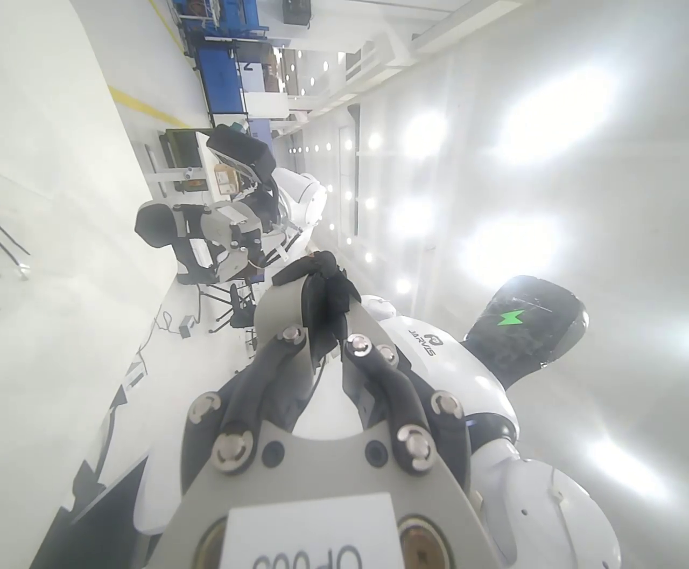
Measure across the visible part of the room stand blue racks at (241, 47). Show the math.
Actual span ≈ 162.4 cm
Edge pixels: (196, 64), (266, 39)
Span in pixels = √((266 − 196)² + (64 − 39)²) = 74 px
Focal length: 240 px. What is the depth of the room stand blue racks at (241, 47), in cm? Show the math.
Distance from the camera = focal length × actual span ÷ span in pixels = 240 × 162.4 ÷ 74 = 526.7 cm
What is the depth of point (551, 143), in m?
4.09
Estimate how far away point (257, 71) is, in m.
5.84
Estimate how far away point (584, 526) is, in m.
0.27
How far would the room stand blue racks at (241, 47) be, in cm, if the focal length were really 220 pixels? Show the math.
Distance from the camera = focal length × actual span ÷ span in pixels = 220 × 162.4 ÷ 74 = 482.8 cm
